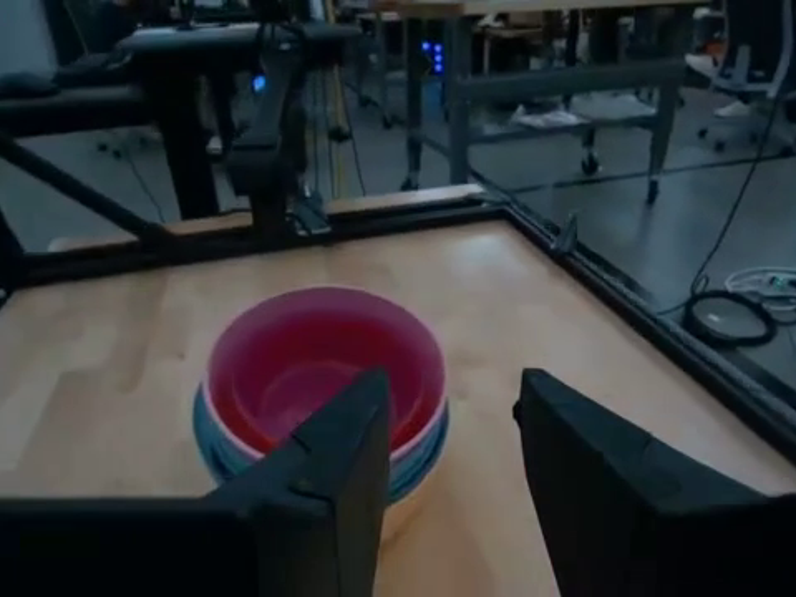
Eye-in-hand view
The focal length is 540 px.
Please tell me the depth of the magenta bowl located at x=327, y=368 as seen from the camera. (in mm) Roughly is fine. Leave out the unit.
419
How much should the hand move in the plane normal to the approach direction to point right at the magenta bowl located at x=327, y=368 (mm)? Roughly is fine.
64 to the left; 141 down
